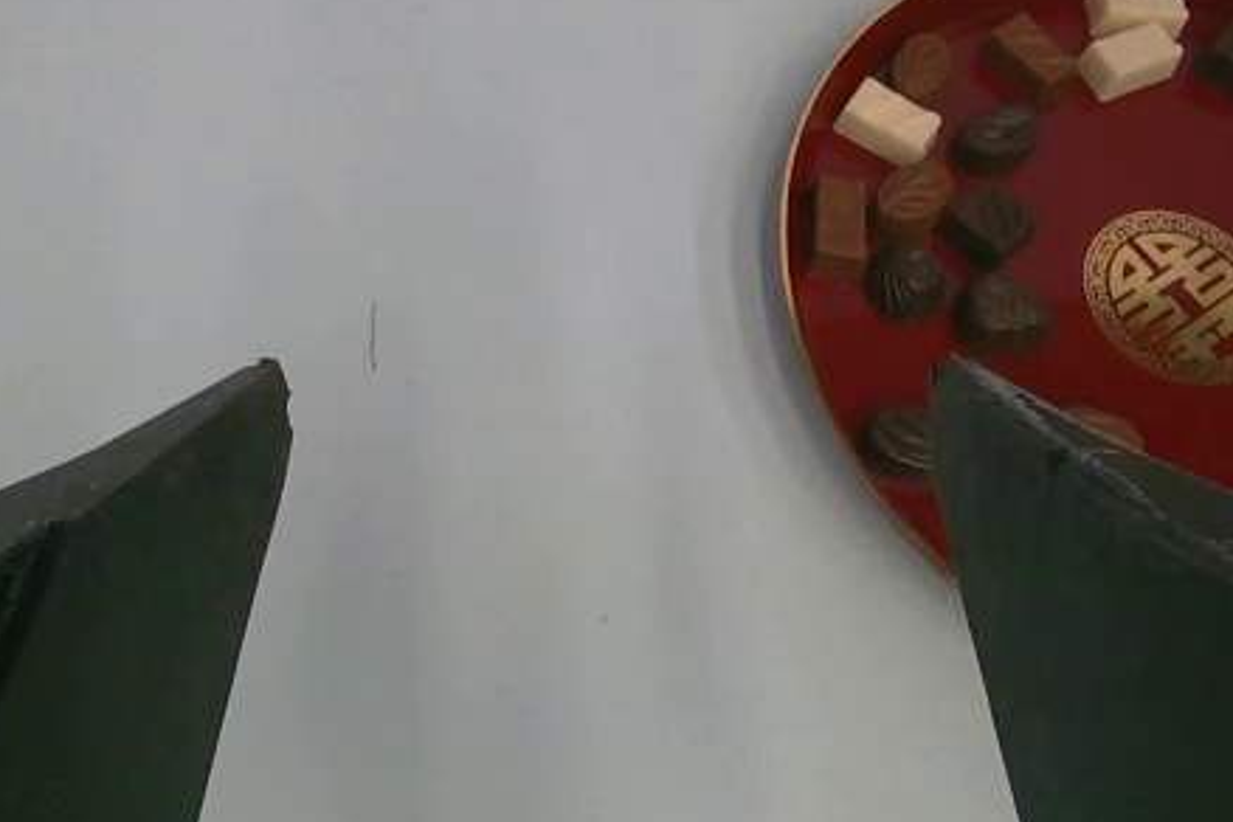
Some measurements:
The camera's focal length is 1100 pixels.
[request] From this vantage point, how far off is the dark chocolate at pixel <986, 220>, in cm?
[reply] Around 39.5 cm.
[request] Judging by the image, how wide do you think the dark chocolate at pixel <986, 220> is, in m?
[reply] Something like 0.030 m.
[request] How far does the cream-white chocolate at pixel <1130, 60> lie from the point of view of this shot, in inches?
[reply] Somewhere near 17.0 in.
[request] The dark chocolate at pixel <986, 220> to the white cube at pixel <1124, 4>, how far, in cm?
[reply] Estimated: 12.6 cm.
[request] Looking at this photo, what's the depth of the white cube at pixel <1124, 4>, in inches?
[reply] About 17.5 in.
